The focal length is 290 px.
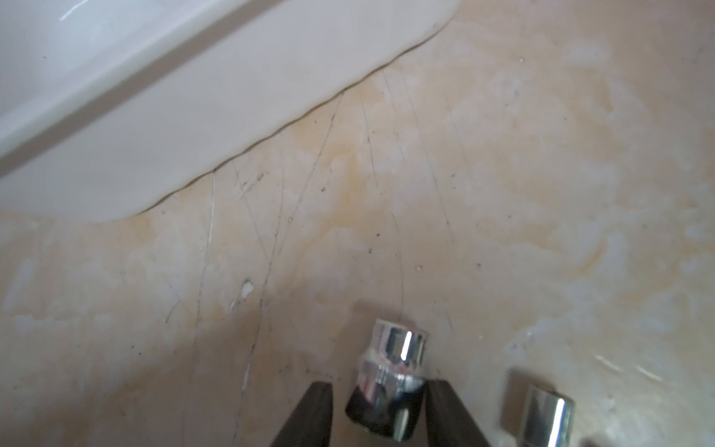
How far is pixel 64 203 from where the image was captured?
0.113 m

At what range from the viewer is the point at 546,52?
0.124 metres

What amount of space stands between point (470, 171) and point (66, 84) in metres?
0.127

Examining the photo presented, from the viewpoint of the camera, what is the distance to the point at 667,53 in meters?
0.112

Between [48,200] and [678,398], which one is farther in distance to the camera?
[48,200]

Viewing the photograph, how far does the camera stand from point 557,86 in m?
0.119

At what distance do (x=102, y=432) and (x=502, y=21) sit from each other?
0.241 metres

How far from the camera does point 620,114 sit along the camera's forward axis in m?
0.111

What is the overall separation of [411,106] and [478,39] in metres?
0.043

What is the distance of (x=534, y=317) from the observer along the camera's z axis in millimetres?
101

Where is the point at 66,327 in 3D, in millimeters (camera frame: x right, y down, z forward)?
(-134, 45, 143)

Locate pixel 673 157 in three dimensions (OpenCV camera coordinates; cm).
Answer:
(11.9, -2.3, 10.3)

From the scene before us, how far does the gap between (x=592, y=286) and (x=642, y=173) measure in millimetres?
46

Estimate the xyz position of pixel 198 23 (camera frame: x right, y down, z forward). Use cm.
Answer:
(-4.0, -4.7, 7.7)

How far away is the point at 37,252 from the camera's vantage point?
0.157 metres

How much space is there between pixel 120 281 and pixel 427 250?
0.142m

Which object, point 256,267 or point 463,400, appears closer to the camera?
point 463,400

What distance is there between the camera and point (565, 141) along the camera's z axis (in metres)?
0.113

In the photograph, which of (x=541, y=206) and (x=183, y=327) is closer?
(x=541, y=206)

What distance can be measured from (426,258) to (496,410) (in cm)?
5.5

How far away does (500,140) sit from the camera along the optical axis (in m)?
0.119
